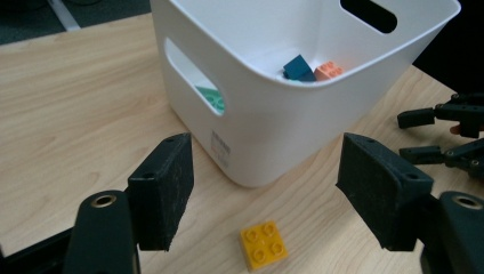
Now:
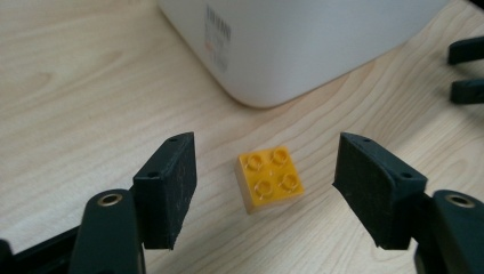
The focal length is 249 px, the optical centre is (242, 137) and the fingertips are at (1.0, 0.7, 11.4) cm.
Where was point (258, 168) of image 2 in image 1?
[254, 241]
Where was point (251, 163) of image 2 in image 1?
[249, 237]
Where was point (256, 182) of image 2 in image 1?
[253, 251]
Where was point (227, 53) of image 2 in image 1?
[228, 159]
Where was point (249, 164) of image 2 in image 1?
[248, 238]
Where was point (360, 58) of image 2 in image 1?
[330, 135]
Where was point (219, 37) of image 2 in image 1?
[222, 149]
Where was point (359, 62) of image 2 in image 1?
[329, 138]
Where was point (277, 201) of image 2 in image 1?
[270, 262]
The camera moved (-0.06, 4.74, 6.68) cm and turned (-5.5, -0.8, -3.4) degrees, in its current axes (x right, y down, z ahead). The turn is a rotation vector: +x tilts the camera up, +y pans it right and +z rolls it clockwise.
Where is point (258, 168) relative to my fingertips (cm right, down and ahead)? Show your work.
Same point in image 1: (254, 241)
Lens distortion: small
Without the rotation = (254, 241) rotated by (5.5, 0.8, 3.4) degrees = (252, 215)
Parallax in y = 215 - 168 = 47 px
Pixels from centre = 215 - 137 = 78 px
Depth = (focal length * move down - pixels from centre * move ahead) / parallax = (249 * 4.74 - 78 * 6.68) / 47 = (1180.26 - 521.04) / 47 = 659.22 / 47 = 14.0 cm
Right of the camera = (x - centre x) * depth / focal length = (258 - 242) * 14.0 / 249 = 0.9 cm
Down from the camera = (y - centre y) * depth / focal length = (168 - 137) * 14.0 / 249 = 1.7 cm
From the fingertips = (right, down, depth) - fingertips = (0.9, 1.7, 14.0) - (1.0, 0.7, 11.4) = (-0.1, 1.0, 2.6) cm
Between the fingers? no
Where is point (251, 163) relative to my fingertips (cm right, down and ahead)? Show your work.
Same point in image 1: (249, 237)
Lens distortion: small
Without the rotation = (249, 237) rotated by (5.5, 0.8, 3.4) degrees = (247, 211)
Parallax in y = 211 - 163 = 48 px
Pixels from centre = 211 - 137 = 74 px
Depth = (focal length * move down - pixels from centre * move ahead) / parallax = (249 * 4.74 - 74 * 6.68) / 48 = (1180.26 - 494.32) / 48 = 685.94 / 48 = 14.3 cm
Right of the camera = (x - centre x) * depth / focal length = (251 - 242) * 14.3 / 249 = 0.5 cm
Down from the camera = (y - centre y) * depth / focal length = (163 - 137) * 14.3 / 249 = 1.5 cm
From the fingertips = (right, down, depth) - fingertips = (0.5, 1.5, 14.3) - (1.0, 0.7, 11.4) = (-0.5, 0.8, 2.9) cm
Between the fingers? no
